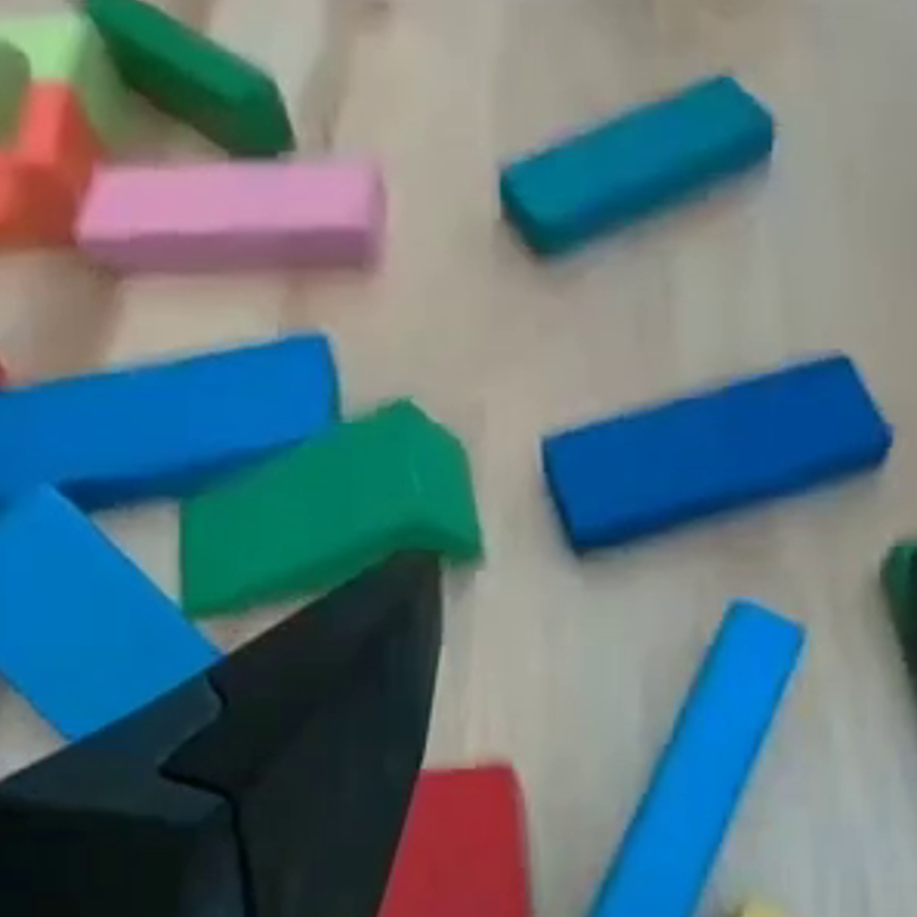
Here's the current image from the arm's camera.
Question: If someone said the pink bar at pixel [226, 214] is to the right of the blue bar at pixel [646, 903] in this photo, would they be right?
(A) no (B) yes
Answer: (A) no

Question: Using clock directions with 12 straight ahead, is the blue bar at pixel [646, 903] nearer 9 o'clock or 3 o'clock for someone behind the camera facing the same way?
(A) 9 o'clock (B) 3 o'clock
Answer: (B) 3 o'clock

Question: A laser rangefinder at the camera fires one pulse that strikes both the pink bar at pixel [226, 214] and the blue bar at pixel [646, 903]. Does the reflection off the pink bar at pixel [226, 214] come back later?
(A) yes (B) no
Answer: (A) yes

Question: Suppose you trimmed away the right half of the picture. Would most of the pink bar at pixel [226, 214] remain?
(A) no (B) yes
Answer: (B) yes

